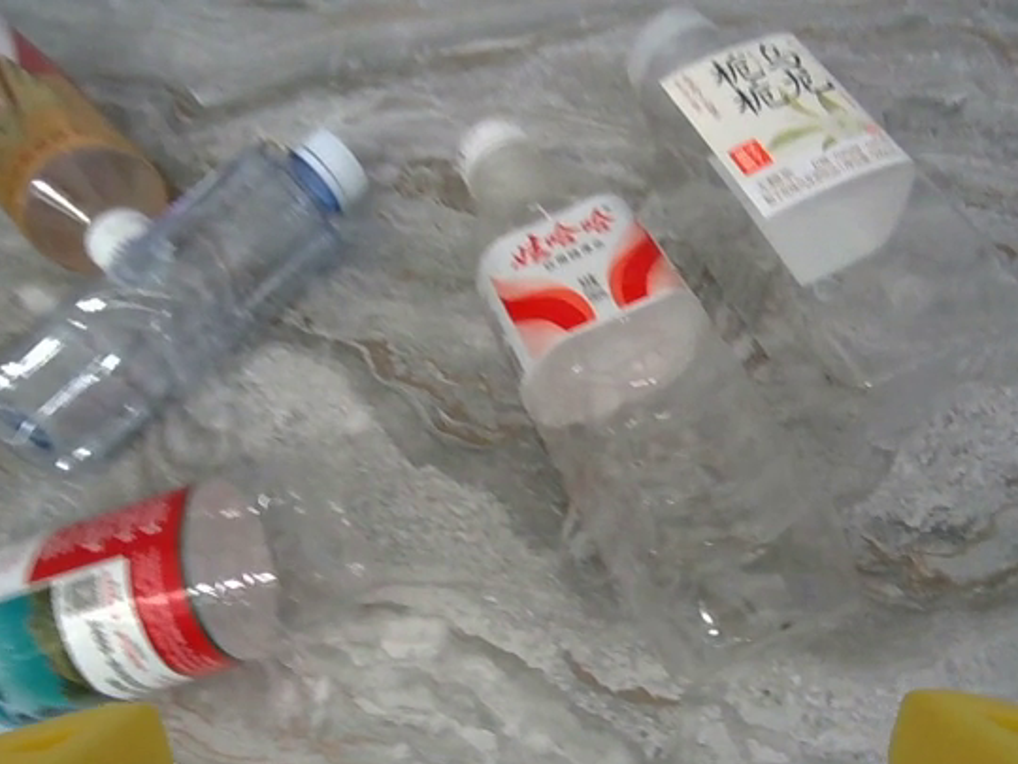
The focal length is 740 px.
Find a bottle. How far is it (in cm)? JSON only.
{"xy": [215, 268], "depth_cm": 30.5}
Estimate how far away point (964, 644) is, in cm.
22.6
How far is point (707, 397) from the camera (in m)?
0.245
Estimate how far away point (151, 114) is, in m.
0.414
